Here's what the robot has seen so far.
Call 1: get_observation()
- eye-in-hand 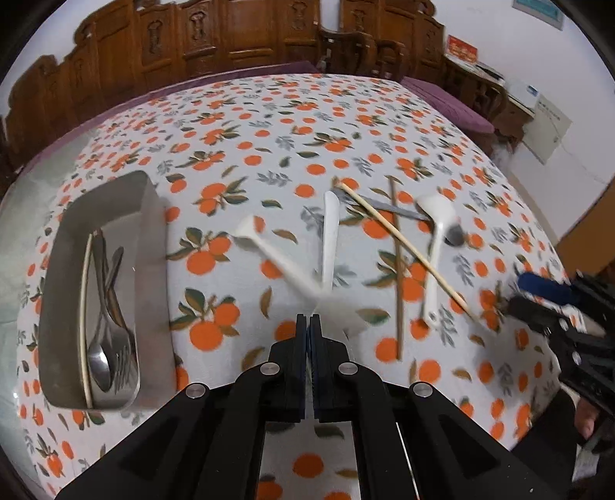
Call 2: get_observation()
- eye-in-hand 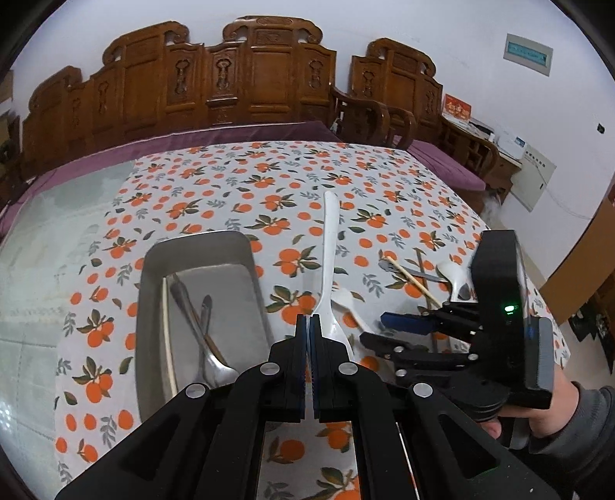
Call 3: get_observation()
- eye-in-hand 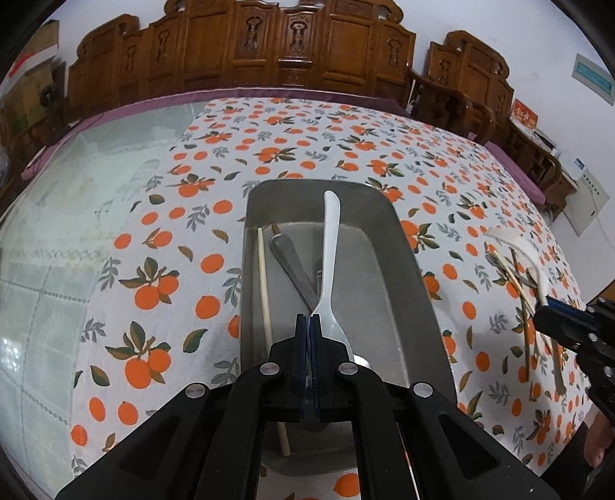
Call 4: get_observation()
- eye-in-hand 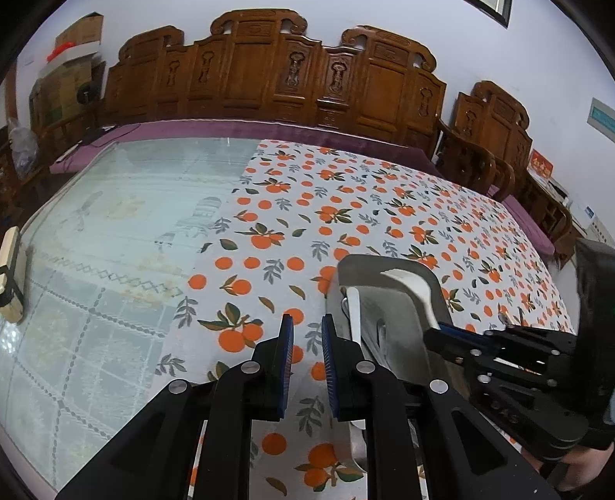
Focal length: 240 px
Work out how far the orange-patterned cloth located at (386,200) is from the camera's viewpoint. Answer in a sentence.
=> The camera is separated from the orange-patterned cloth located at (386,200) by 17.7 in.
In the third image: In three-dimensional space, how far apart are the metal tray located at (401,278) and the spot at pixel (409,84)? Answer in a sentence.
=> Going straight from the metal tray located at (401,278) to the spot at pixel (409,84) covers 48.6 in.
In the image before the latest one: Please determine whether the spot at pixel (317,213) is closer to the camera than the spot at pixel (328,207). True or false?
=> False.
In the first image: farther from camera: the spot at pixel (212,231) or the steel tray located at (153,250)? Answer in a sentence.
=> Given the spot at pixel (212,231) and the steel tray located at (153,250), the farther one from the lens is the spot at pixel (212,231).
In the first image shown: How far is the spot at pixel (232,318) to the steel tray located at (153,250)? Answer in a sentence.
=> The segment joining the spot at pixel (232,318) and the steel tray located at (153,250) has a length of 3.4 in.
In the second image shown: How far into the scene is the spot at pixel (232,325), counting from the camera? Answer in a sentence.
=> From the lens, the spot at pixel (232,325) is about 9.2 in away.
